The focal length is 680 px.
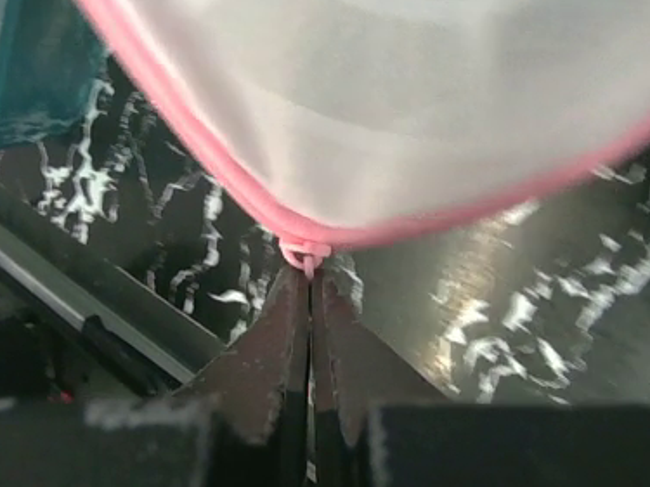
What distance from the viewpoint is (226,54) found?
0.129 metres

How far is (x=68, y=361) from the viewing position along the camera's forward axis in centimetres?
40.5

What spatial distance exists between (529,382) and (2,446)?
0.809 ft

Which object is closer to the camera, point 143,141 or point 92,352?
point 143,141

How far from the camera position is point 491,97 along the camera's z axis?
0.422ft

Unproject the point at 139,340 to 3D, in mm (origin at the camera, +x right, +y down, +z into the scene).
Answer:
(-105, 54, 386)

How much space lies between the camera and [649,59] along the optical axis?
0.419ft

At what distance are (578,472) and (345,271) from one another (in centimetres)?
26.5

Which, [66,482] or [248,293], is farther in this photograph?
[248,293]

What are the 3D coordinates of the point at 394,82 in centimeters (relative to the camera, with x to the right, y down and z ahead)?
(1.3, -3.1, 12.9)

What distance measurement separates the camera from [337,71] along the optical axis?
5.09 inches

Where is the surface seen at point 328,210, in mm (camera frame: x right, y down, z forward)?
(1, -7, 132)

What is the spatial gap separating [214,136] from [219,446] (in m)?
0.097

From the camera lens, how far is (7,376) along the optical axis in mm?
386

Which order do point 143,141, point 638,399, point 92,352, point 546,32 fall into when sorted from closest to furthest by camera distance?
point 546,32 → point 638,399 → point 143,141 → point 92,352

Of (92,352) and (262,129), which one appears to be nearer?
(262,129)

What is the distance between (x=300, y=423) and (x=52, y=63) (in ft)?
1.050

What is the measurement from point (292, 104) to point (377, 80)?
17mm

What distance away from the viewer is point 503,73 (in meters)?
0.128

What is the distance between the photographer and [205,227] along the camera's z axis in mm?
342

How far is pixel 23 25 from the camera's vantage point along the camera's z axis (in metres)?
0.305

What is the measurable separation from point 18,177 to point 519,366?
13.08 inches

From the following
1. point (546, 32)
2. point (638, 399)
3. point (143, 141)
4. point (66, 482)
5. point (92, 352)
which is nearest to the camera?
point (66, 482)
